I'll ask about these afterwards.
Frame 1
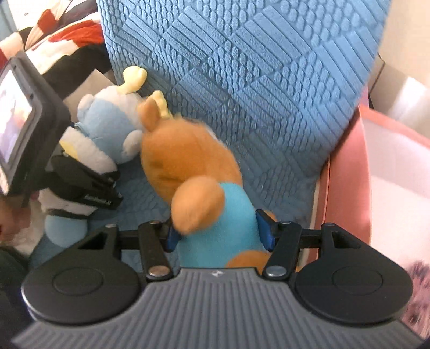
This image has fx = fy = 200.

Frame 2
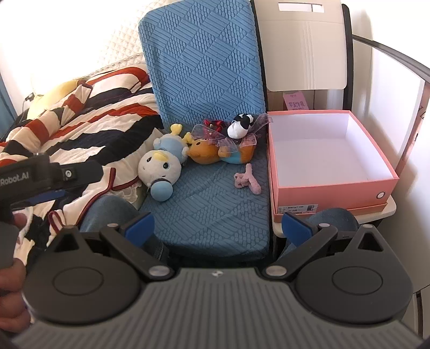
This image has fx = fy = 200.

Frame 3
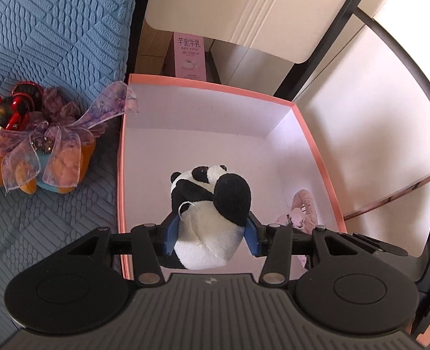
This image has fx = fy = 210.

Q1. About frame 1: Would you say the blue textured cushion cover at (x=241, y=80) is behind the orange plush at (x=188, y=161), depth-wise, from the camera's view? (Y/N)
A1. Y

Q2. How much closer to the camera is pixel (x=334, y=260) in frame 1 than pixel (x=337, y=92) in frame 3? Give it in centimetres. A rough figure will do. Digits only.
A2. 34

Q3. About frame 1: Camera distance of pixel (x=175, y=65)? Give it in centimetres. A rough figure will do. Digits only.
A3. 21

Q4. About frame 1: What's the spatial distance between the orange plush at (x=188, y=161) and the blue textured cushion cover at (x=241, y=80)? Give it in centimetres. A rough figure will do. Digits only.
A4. 11

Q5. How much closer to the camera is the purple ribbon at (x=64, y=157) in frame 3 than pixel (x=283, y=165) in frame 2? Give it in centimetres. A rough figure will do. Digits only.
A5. 39

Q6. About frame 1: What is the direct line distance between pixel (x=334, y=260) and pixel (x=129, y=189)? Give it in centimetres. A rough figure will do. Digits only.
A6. 28

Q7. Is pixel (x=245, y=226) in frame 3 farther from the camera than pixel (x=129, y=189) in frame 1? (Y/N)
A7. N

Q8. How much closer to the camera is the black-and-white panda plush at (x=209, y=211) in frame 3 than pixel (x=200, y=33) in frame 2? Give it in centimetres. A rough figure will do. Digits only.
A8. 30

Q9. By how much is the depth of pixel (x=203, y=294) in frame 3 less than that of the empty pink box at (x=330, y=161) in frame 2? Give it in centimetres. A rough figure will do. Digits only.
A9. 51

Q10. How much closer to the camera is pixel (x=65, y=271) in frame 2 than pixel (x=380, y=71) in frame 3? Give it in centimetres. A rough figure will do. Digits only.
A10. 24

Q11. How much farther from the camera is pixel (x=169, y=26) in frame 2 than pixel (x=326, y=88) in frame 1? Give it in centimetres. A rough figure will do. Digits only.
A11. 29

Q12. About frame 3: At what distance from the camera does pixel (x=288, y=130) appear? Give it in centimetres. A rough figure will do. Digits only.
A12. 41

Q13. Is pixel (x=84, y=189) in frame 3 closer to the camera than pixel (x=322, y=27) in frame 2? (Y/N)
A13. Y

